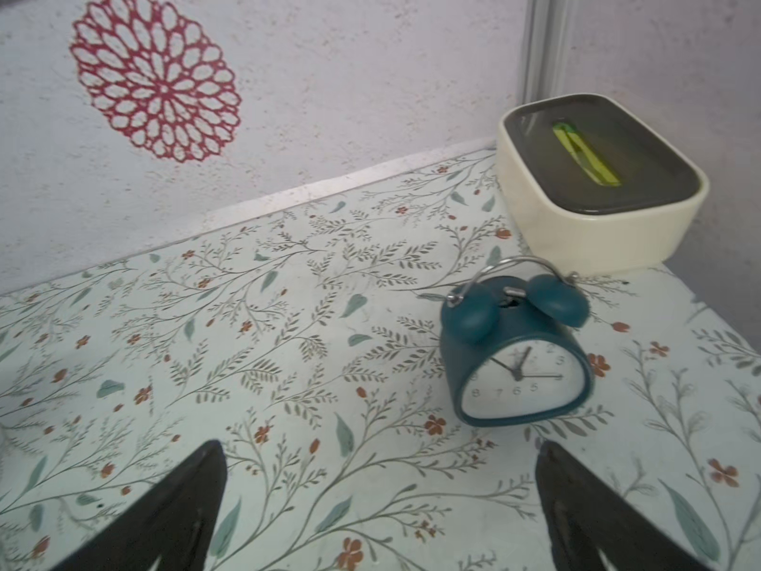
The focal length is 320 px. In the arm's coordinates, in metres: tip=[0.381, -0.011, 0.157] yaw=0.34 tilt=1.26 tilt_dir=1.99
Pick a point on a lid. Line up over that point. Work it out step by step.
Lid: at (602, 165)
Spot straight below the gripper: (435, 543)
Offset right in the picture ~ 0.179 m
Offset up in the picture ~ 0.234 m
Picture right, in the arm's axes = (cos(yaw), sin(yaw)) = (cos(0.34), sin(0.34)) = (0.943, 0.333)
Picture up, in the arm's axes = (-sin(yaw), cos(yaw)) = (-0.333, 0.943)
Move = offset right * picture right + offset up * picture up = 0.179 * (0.943, 0.333) + 0.234 * (-0.333, 0.943) = (0.091, 0.280) m
Goal = tip + move = (0.381, -0.011) + (0.091, 0.280) = (0.472, 0.269) m
Length of the move = sqrt(0.091**2 + 0.280**2) = 0.294 m
Already lined up (within 0.02 m)? 0.294 >= 0.02, so no
